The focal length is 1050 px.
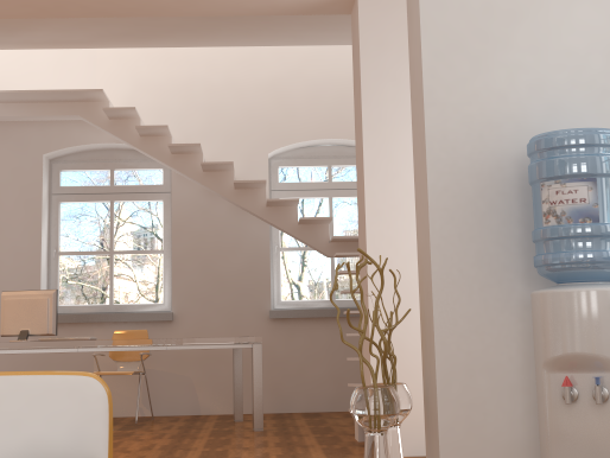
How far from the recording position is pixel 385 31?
6.88 m

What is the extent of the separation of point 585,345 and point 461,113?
1.10m

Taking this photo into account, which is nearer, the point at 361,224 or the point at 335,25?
the point at 361,224

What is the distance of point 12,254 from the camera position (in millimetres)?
10542

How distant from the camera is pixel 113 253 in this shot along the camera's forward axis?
10.9 m

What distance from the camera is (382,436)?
13.8 ft

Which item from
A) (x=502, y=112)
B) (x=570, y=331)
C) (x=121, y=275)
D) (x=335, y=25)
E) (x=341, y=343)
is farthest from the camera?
(x=121, y=275)

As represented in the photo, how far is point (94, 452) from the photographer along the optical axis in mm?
3015

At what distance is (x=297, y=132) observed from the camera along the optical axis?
10.8 metres

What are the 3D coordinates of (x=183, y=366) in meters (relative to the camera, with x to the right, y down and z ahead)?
(-1.20, 1.35, 10.51)

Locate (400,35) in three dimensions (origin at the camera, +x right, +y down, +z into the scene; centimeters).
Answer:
(63, -128, 688)

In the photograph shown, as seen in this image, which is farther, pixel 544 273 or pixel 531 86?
pixel 531 86

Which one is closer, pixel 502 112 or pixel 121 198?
pixel 502 112

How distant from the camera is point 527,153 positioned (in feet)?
13.5

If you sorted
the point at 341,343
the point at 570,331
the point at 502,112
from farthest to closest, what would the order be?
the point at 341,343, the point at 502,112, the point at 570,331

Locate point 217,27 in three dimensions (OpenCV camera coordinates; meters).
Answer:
(-0.76, -1.74, 9.01)

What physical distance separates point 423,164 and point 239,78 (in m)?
6.66

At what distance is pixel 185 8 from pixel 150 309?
14.6 feet

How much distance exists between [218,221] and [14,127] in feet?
7.56

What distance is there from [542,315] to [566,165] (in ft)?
1.84

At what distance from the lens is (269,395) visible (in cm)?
1052

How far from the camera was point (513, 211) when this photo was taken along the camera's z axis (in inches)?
170

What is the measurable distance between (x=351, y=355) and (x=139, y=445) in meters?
3.40
